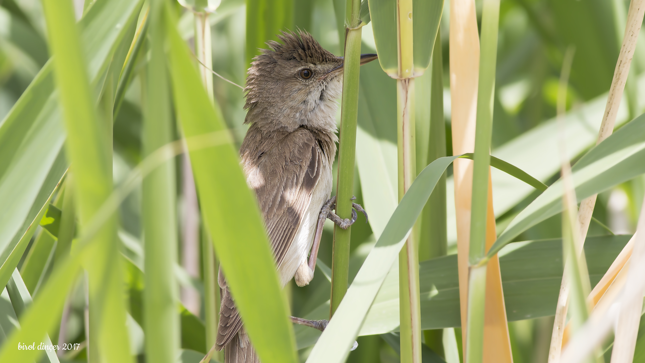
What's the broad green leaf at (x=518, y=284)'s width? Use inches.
Around 1.0 in, I'd say.
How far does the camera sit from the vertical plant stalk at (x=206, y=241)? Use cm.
It's 18.8 cm away.
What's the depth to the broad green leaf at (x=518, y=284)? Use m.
0.166 m or so.
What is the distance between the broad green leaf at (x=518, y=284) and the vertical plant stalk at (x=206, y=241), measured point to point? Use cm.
That's roughly 10.6 cm.
